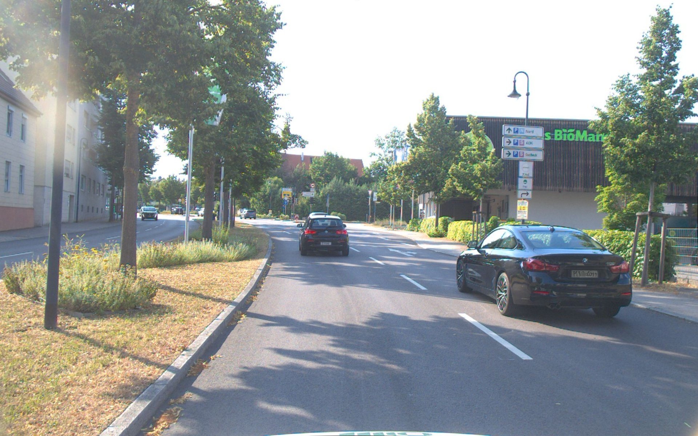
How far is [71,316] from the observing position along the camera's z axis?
25.6ft

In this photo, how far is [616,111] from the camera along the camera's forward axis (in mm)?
13829

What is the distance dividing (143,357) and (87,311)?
2541 mm

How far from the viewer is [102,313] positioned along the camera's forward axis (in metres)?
7.89

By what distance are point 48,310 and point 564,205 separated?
47418 mm

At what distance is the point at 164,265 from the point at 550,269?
10.2 m

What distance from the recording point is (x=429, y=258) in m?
20.6

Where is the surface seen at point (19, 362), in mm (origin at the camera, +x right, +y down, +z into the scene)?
(-3082, 1294, 5394)

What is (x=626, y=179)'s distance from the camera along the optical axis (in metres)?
13.4

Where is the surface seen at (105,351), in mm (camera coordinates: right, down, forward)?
(-2568, 1342, 6039)

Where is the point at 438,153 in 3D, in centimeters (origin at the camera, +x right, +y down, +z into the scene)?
(592, -408, 4127)

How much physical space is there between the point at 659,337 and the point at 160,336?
6.29m

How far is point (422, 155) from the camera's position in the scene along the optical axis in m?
38.4

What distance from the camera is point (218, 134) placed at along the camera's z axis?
21.4 meters

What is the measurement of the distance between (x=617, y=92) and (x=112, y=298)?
11543 mm

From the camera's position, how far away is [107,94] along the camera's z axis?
9.54 meters

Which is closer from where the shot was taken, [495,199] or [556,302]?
[556,302]

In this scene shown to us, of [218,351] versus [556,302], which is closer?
[218,351]

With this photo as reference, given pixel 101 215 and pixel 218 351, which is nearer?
pixel 218 351

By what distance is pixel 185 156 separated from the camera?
2080 cm

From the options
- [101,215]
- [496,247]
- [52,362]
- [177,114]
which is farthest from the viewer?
[101,215]

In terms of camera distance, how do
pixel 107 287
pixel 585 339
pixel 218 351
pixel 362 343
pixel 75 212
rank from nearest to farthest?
pixel 218 351 < pixel 362 343 < pixel 585 339 < pixel 107 287 < pixel 75 212

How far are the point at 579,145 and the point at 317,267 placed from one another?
34.8m
